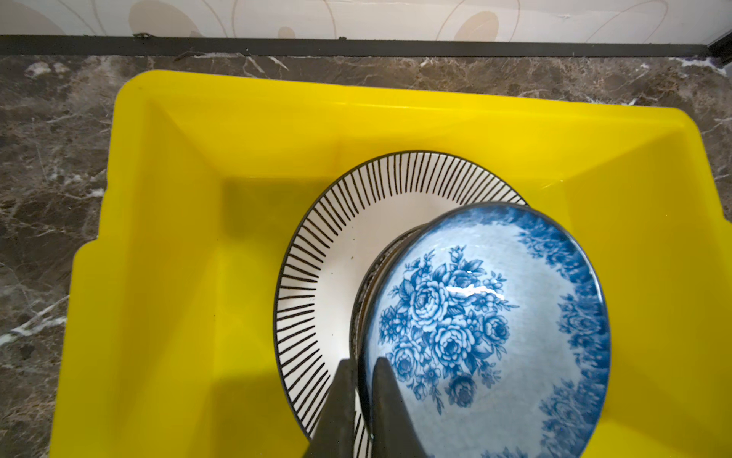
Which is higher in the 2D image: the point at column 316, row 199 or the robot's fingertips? The point at column 316, row 199
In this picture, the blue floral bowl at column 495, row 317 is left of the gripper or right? Right
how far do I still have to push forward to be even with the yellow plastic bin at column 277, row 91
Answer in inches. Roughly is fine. 4 inches
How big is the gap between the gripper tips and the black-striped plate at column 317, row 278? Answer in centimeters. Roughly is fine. 9 centimeters
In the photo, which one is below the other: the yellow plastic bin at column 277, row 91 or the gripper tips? The gripper tips
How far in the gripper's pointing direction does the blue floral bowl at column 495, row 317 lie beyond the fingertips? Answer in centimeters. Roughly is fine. 4 centimeters
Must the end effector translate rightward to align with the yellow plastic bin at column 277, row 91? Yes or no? No
